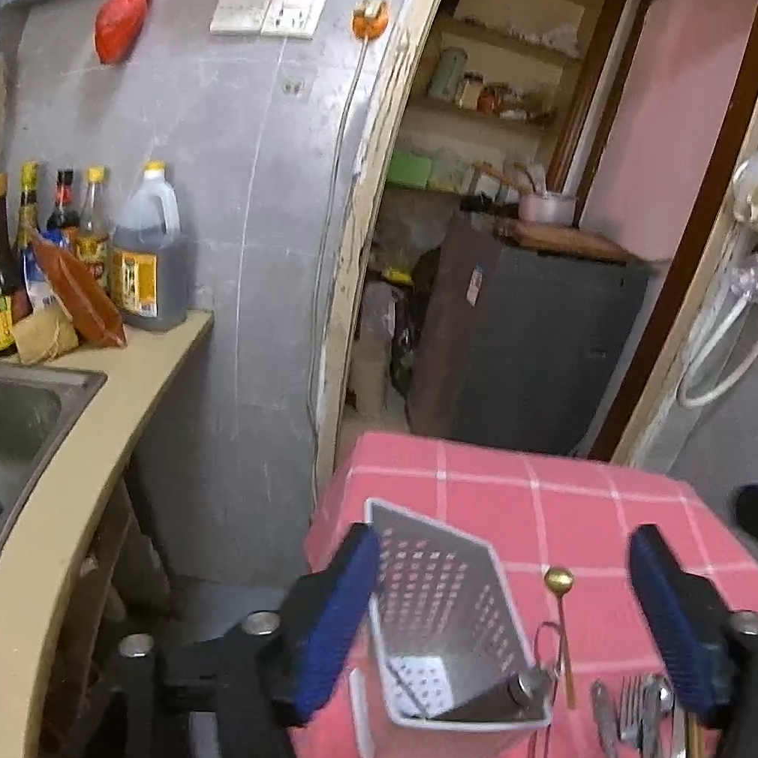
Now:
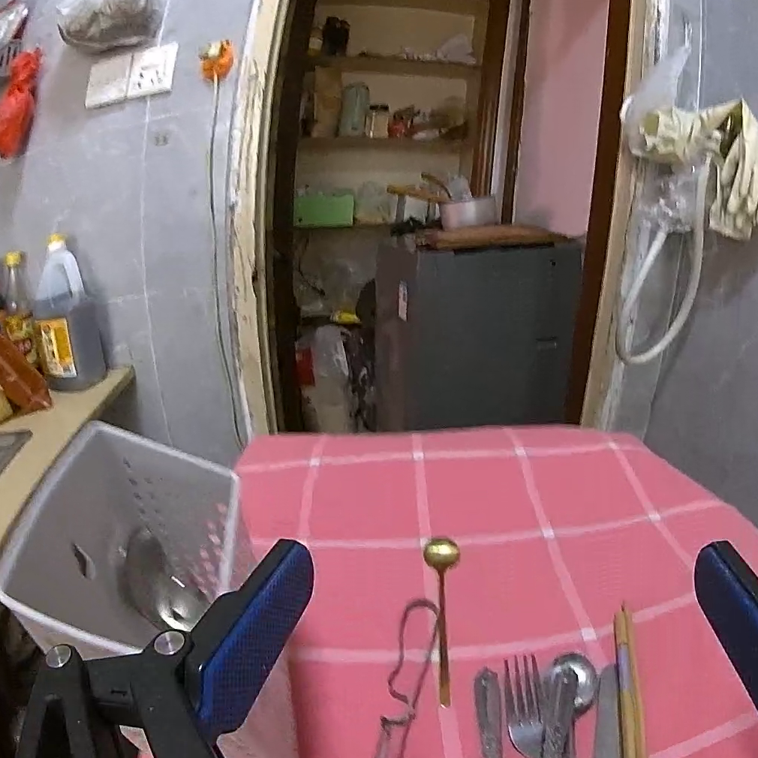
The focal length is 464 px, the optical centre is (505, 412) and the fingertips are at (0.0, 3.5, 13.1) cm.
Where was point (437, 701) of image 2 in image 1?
[566, 705]
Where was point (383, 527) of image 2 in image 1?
[502, 548]
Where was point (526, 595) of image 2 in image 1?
[622, 623]
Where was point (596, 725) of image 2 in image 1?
[673, 727]
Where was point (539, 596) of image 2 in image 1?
[630, 625]
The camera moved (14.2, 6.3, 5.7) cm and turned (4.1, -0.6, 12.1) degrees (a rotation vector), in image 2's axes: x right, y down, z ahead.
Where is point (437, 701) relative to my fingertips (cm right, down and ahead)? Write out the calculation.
In image 1: (566, 705)
Lens distortion: too large to triangulate
Depth ~ 23.5 cm
Right of the camera ~ -4.0 cm
Down from the camera ~ 17.2 cm
From the fingertips = (right, down, depth) - fingertips = (-4.0, 17.2, 23.5) - (0.0, 3.5, 13.1) = (-4.0, 13.7, 10.4) cm
Would the fingertips close on that exact spot? no
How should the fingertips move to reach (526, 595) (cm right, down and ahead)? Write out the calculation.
In image 1: (622, 623)
Lens distortion: too large to triangulate
Depth ~ 32.2 cm
Right of the camera ~ 1.6 cm
Down from the camera ~ 13.5 cm
From the fingertips = (right, down, depth) - fingertips = (1.6, 13.5, 32.2) - (0.0, 3.5, 13.1) = (1.6, 10.0, 19.1) cm
Would the fingertips close on that exact spot? no
